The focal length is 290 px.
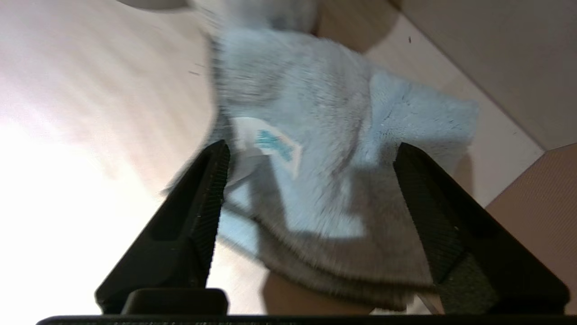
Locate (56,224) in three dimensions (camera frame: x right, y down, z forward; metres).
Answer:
(-0.153, 0.040, 0.188)

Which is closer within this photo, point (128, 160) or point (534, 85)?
point (534, 85)

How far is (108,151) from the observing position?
7.77 inches

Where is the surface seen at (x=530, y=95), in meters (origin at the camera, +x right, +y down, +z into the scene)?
(0.140, -0.040, 0.167)

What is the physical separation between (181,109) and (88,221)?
0.311ft

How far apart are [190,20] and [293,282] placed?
19.9 cm

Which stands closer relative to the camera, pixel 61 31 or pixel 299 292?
pixel 299 292

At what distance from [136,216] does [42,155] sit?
0.271 ft

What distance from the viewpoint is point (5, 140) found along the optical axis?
20.1 cm

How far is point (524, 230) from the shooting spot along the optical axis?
0.17 meters

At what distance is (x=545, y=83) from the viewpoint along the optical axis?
0.508ft

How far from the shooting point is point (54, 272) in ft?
0.59

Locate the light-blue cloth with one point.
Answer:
(325,135)

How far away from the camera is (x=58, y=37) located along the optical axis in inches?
8.57

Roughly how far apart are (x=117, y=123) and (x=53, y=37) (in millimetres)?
91

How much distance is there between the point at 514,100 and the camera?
17.8 cm

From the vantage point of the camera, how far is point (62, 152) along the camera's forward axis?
0.20 m
